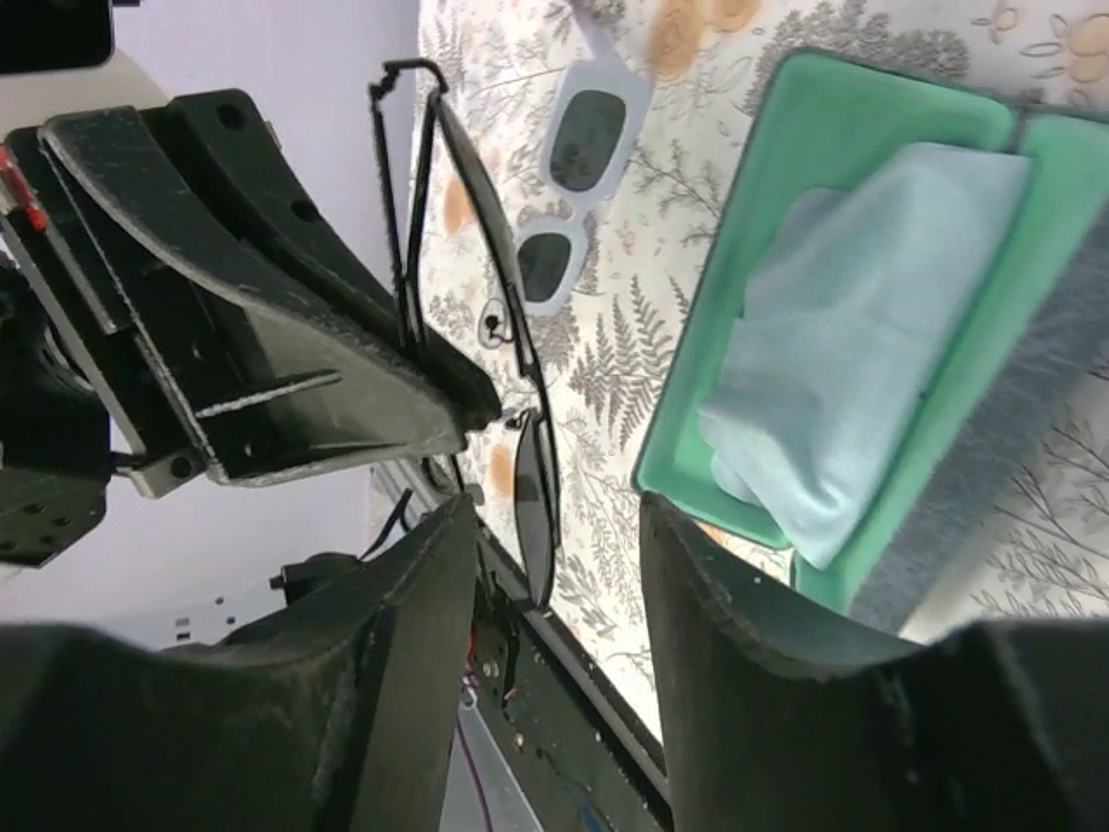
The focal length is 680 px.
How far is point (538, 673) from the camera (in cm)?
47.0
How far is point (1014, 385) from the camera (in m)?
0.144
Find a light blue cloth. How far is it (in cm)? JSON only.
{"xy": [863, 285], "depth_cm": 20.9}
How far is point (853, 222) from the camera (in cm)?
20.1
